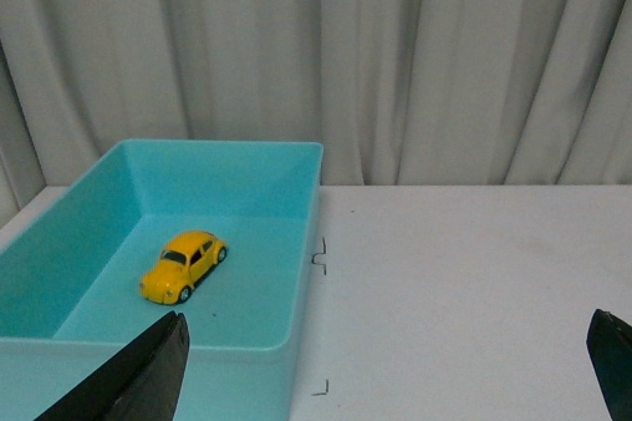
Determine whether the glossy yellow beetle toy car is narrower than 3 centimeters.
No

Actual length of the glossy yellow beetle toy car, please.
8.3 centimeters

